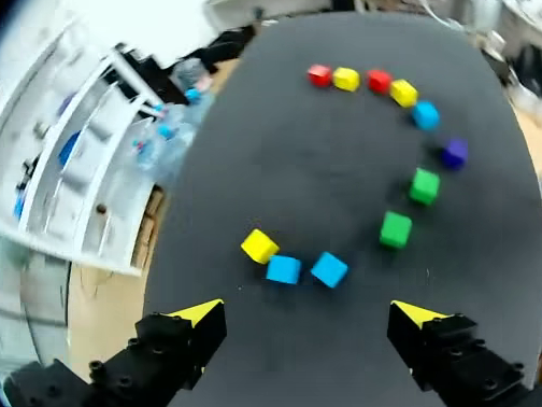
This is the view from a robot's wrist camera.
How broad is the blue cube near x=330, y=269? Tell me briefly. Around 0.033 m, I'd say.
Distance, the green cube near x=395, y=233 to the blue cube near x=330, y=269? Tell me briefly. Around 0.085 m.
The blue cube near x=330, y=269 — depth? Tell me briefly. That's 0.248 m.
